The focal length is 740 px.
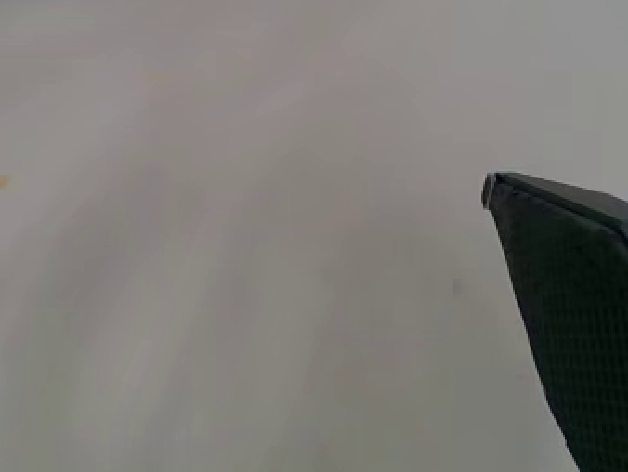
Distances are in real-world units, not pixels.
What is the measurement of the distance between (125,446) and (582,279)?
3.77 inches

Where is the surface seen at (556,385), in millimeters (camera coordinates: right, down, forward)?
(27, 17, 91)

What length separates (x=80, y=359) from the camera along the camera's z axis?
0.512ft

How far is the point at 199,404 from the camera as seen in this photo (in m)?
0.153

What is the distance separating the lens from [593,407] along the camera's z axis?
3.30 inches

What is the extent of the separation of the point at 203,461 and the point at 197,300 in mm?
39

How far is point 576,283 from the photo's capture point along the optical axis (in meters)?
0.086

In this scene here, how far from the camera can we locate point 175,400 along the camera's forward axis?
15.3cm

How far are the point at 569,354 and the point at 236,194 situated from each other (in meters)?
0.122

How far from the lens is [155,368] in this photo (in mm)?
158

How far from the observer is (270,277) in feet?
0.582

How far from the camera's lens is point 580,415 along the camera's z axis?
0.283ft

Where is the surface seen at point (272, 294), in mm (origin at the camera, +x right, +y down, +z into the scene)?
(-10, 13, 174)

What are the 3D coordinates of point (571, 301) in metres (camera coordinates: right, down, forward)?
(0.028, 0.007, 0.087)

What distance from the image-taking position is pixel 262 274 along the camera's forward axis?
17.8 cm
